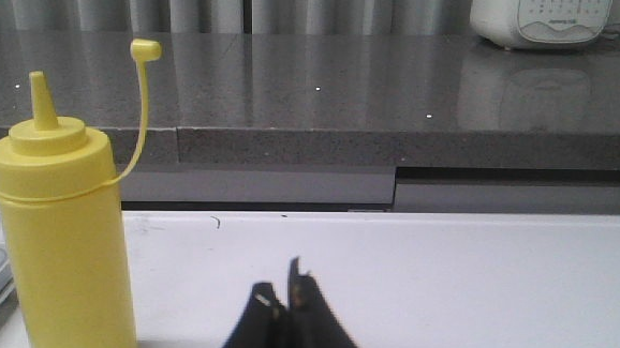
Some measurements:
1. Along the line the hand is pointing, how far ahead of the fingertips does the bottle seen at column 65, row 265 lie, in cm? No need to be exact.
Something like 15 cm.
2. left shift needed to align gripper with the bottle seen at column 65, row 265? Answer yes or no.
Yes
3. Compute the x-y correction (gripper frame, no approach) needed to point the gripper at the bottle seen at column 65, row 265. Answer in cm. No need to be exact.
Move 12 cm left and 7 cm down.
